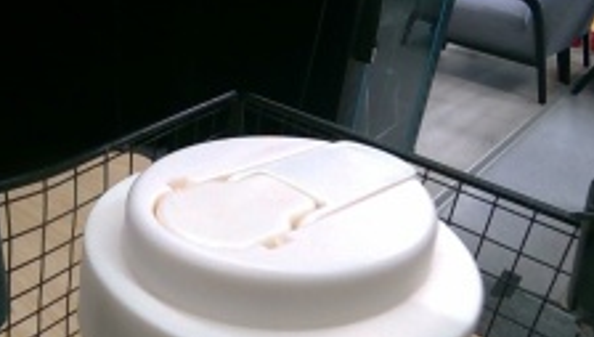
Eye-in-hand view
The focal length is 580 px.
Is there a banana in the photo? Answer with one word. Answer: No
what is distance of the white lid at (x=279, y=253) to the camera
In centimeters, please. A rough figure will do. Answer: That's 10 cm.
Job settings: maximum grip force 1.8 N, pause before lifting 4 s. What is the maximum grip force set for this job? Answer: The maximum grip force is 1.8 N.
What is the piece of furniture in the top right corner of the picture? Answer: It is a chair with a grey seat and dark legs.
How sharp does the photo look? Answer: The photo looks somewhat soft and blurry, without crisp fine detail.
